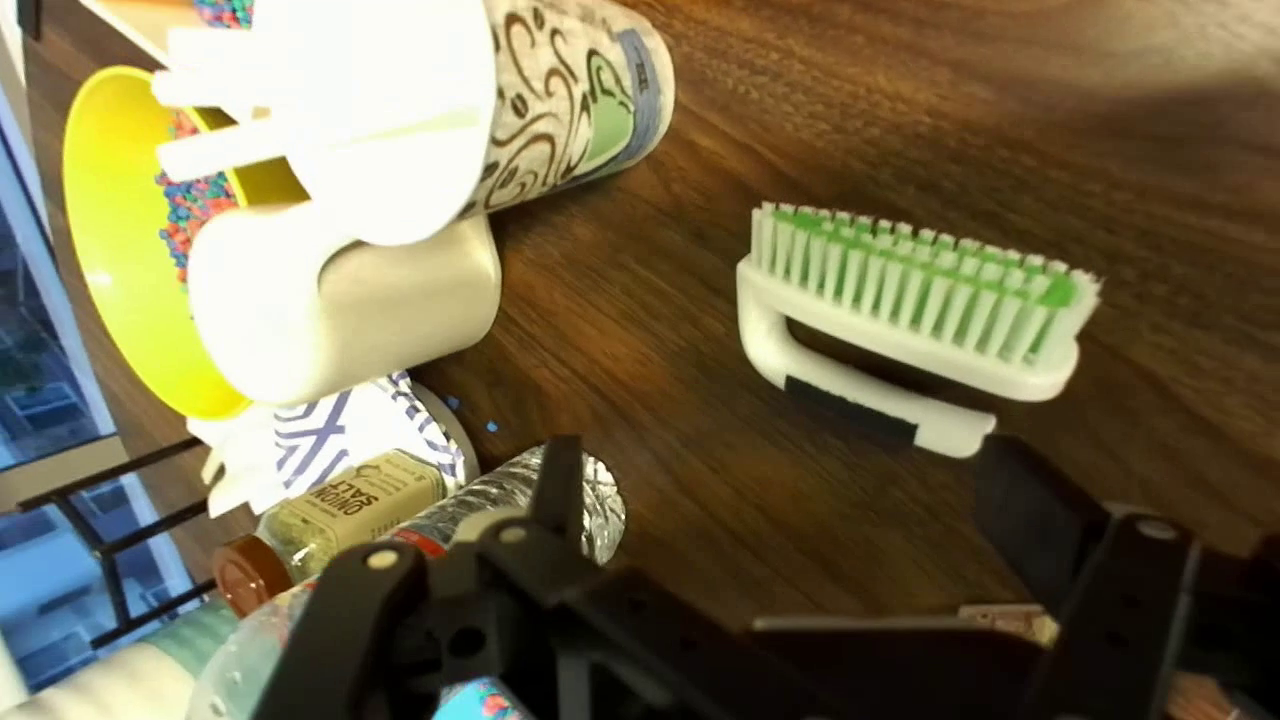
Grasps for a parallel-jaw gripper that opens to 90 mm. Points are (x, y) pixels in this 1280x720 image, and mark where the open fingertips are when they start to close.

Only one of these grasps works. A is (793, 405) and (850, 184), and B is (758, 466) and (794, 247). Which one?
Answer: A

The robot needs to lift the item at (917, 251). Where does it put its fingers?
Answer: [[862, 443], [935, 195]]

